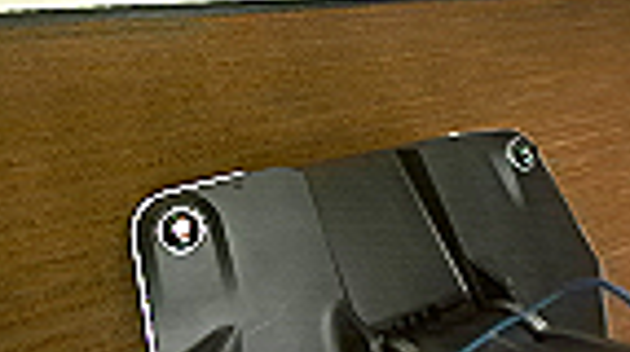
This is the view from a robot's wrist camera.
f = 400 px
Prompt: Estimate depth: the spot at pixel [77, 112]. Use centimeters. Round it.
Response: roughly 68 centimeters

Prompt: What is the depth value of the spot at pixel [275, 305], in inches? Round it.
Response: roughly 18 inches

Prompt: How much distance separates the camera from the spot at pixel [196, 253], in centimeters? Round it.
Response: roughly 46 centimeters

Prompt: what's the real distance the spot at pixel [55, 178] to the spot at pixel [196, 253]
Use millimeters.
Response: roughly 304 millimeters

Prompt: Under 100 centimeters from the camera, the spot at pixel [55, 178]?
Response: yep

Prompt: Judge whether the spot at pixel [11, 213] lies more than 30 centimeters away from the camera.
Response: yep

